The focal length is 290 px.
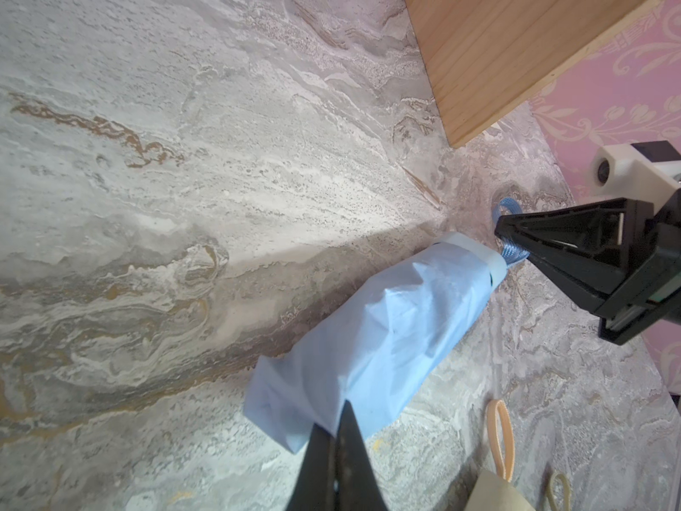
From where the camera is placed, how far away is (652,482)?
1.063 feet

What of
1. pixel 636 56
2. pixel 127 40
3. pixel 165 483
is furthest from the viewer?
pixel 636 56

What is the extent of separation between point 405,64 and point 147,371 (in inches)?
13.17

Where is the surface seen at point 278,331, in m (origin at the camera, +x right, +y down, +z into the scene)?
(-0.035, 0.040, 0.163)

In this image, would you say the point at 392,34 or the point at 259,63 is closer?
the point at 259,63

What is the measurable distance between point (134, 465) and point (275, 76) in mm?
230

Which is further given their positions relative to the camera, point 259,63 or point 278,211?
point 259,63

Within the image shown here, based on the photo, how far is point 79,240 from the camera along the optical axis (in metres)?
0.129

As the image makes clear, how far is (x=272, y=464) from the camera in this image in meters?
0.144

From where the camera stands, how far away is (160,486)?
0.399ft

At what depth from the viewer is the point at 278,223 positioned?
18.1cm

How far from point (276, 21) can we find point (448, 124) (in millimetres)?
187

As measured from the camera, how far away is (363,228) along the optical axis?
0.215 metres

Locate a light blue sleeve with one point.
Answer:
(396, 322)

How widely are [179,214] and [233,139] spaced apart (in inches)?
2.31

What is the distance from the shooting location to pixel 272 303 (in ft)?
0.544

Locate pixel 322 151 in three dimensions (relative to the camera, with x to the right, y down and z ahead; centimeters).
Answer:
(-1.3, -7.3, 21.4)

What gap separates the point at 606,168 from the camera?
238 millimetres
